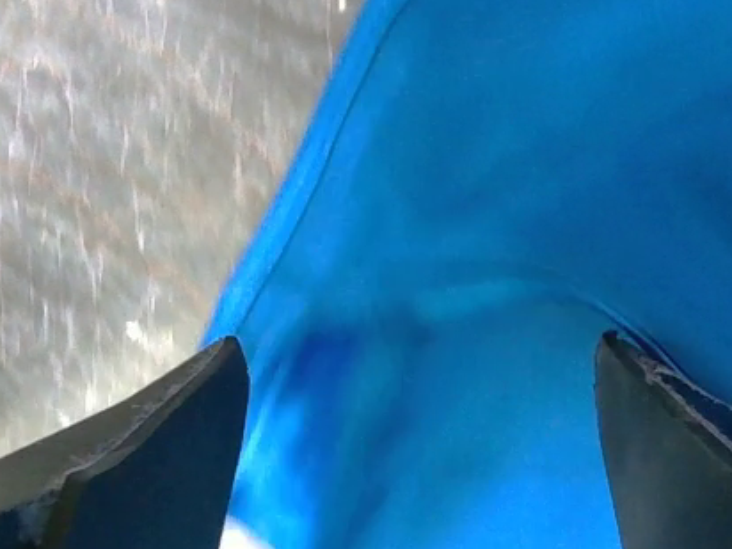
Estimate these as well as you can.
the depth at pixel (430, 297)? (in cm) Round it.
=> Roughly 18 centimetres.
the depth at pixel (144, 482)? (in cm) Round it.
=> Roughly 10 centimetres.
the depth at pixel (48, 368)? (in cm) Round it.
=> Roughly 29 centimetres.
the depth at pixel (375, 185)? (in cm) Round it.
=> Roughly 18 centimetres.
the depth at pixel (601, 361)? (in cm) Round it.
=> Roughly 14 centimetres.
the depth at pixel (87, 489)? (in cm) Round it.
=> Roughly 8 centimetres.
